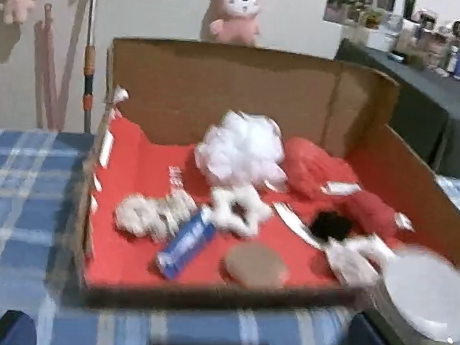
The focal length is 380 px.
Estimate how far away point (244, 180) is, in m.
0.384
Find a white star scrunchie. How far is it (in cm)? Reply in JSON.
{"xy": [240, 209], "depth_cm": 37.6}
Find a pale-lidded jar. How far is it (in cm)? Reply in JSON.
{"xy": [428, 292], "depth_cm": 15.5}
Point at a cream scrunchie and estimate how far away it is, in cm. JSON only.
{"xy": [153, 212], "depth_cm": 32.3}
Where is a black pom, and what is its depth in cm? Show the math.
Pixel: (332, 227)
Endpoints: (317, 213), (344, 240)
Size in the image = √((344 - 317)² + (240 - 213)²) = 38 px
True size ≈ 3.7 cm
Depth = focal length × true size / size in the image = 380 × 3.7 / 38 = 37.0 cm
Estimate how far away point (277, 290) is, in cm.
26.3
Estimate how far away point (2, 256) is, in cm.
30.3
